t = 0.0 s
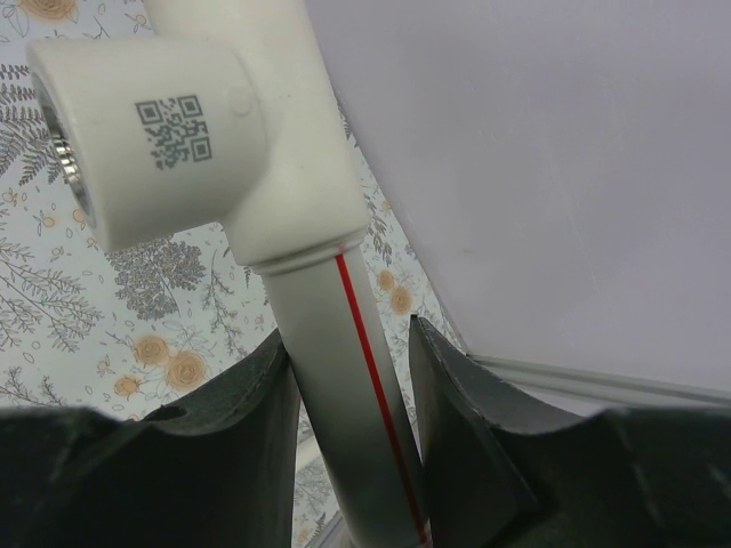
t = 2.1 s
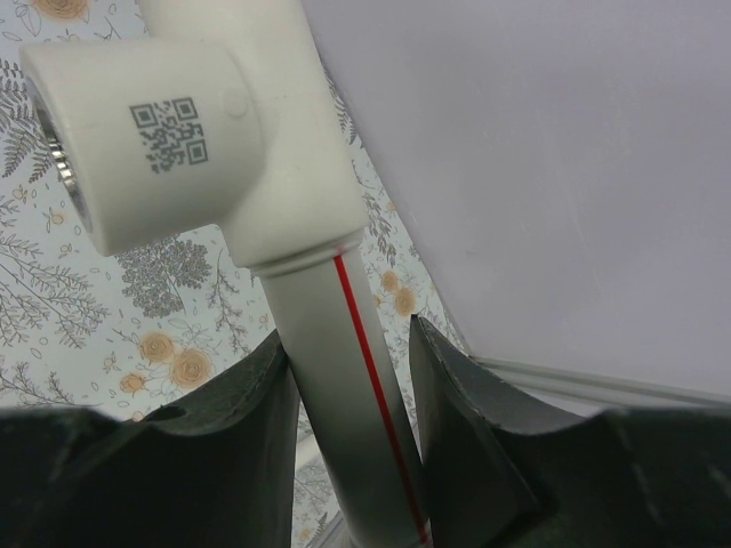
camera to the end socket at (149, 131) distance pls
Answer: 0.074m
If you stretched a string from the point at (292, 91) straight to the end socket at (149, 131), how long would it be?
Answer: 0.030m
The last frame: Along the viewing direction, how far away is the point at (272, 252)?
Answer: 0.095m
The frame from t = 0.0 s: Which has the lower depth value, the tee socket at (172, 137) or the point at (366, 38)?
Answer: the tee socket at (172, 137)
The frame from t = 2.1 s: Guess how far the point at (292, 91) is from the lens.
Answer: 0.091m
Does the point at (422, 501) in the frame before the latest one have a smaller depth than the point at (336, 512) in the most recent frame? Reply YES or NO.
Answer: YES
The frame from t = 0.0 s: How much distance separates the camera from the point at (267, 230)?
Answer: 0.092m
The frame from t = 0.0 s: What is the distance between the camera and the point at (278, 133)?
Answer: 0.089m
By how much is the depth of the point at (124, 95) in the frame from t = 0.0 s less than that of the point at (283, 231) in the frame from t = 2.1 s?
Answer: 0.021m
